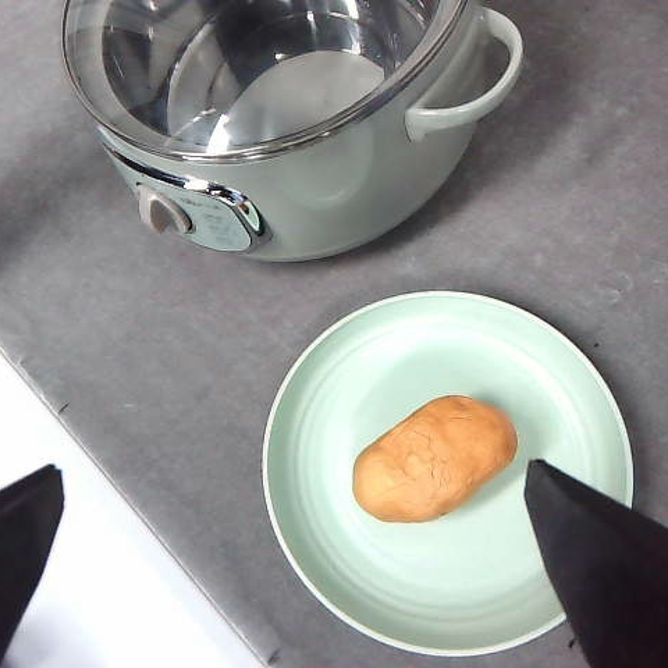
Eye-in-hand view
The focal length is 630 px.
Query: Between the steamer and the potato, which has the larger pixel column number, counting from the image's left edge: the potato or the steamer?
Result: The potato
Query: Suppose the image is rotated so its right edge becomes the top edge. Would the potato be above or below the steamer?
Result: Above
